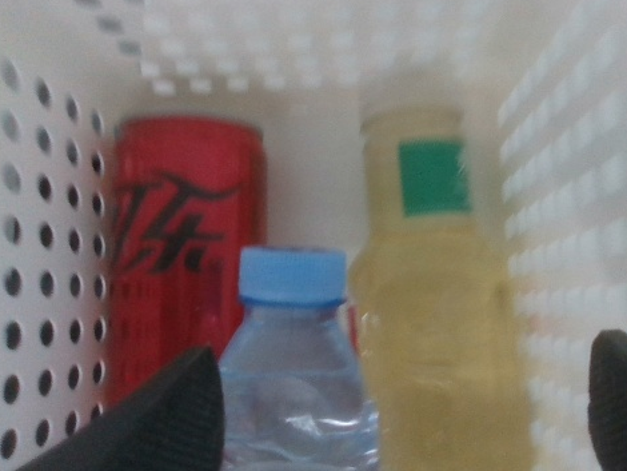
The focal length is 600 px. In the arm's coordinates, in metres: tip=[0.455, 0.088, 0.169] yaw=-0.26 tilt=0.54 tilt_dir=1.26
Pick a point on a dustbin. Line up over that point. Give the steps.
Dustbin: pixel (566, 191)
Going straight down, the gripper lands at: (398, 366)
Offset right in the picture ≈ 0.059 m
Offset up in the picture ≈ 0.057 m
Picture right, in the arm's axes = (cos(yaw), sin(yaw)) = (cos(-0.26), sin(-0.26)) = (0.966, -0.257)
Picture up, in the arm's axes = (-sin(yaw), cos(yaw)) = (0.257, 0.966)
Move = offset right × picture right + offset up × picture up = 0.059 × (0.966, -0.257) + 0.057 × (0.257, 0.966) = (0.072, 0.040) m
Goal = tip + move = (0.455, 0.088) + (0.072, 0.040) = (0.527, 0.128) m
Length of the move = √(0.072² + 0.040²) = 0.082 m
Lined up before the move (within 0.02 m)? 0.082 ≥ 0.02, so no
